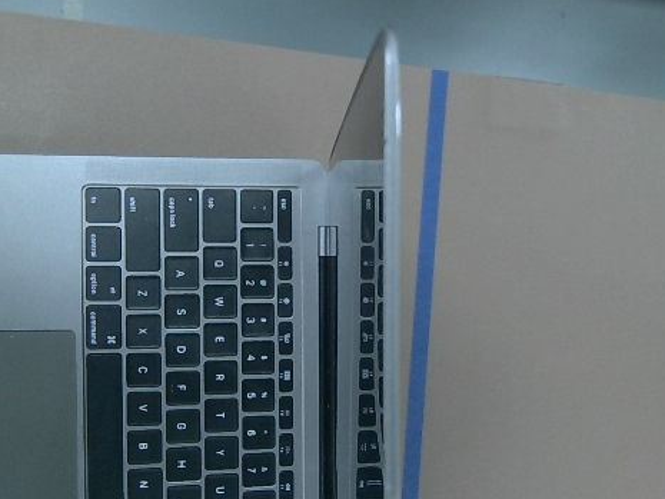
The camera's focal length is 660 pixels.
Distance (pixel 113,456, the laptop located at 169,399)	1.5 inches
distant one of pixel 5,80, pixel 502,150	Pixel 502,150
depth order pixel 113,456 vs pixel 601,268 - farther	Pixel 601,268
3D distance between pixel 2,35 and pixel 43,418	7.5 inches
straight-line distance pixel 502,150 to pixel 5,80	10.5 inches
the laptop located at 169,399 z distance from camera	13.0 inches
